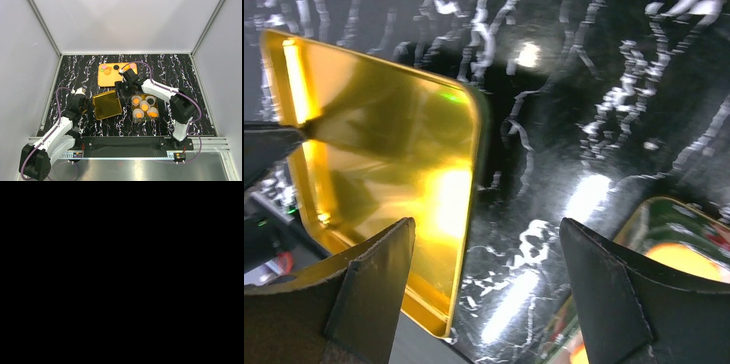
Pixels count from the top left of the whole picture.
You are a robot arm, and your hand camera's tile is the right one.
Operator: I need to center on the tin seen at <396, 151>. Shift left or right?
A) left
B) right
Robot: A
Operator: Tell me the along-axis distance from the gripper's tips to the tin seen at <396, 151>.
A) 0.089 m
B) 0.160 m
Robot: A
